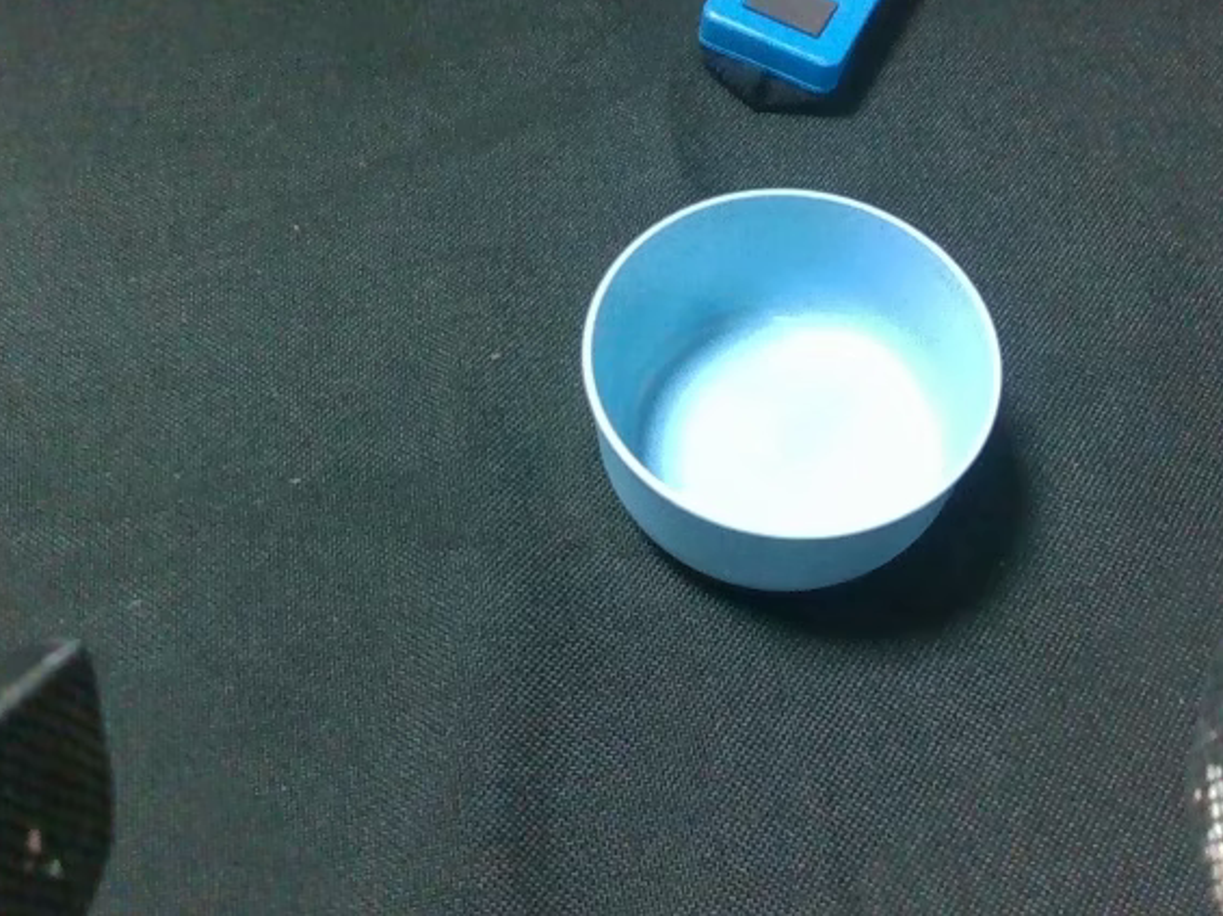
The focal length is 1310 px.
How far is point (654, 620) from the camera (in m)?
0.37
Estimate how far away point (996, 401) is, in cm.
34.6
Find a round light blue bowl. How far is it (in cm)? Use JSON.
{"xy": [791, 354], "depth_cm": 41.3}
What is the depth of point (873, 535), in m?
0.34
